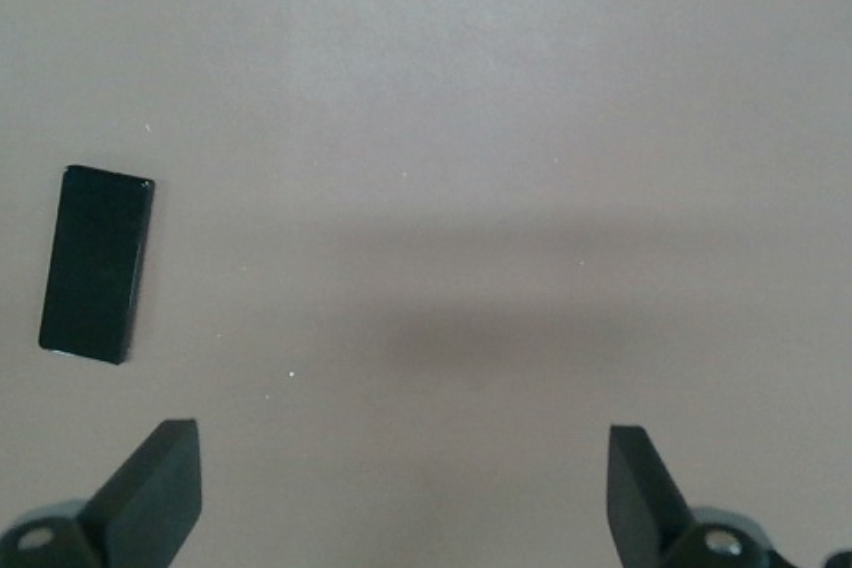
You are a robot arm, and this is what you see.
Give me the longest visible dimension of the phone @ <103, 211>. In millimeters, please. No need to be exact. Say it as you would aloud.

one hundred fifty-four millimetres

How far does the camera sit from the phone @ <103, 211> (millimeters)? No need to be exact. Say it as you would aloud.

five hundred fifty-nine millimetres

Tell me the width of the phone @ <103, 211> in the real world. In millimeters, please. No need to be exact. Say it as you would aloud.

seventy-four millimetres

